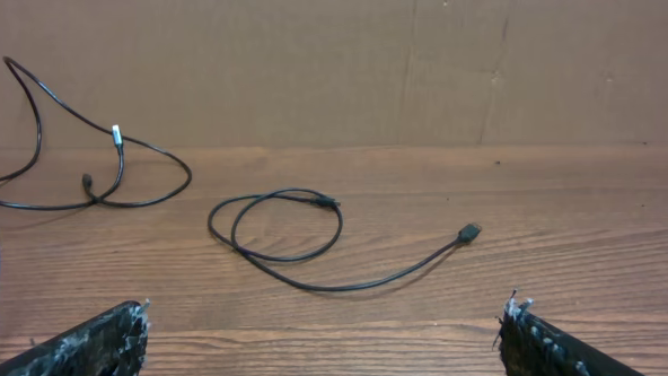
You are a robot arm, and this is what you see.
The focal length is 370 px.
- the spot at (x=495, y=145) depth estimate (m): 0.643
- the spot at (x=149, y=79) z distance from camera (m): 0.557
- Distance (the spot at (x=102, y=162), the spot at (x=116, y=225)) (m): 0.198
- range the spot at (x=495, y=145) to the spot at (x=149, y=79) (m): 0.578
- the spot at (x=116, y=225) z-depth (m): 0.414
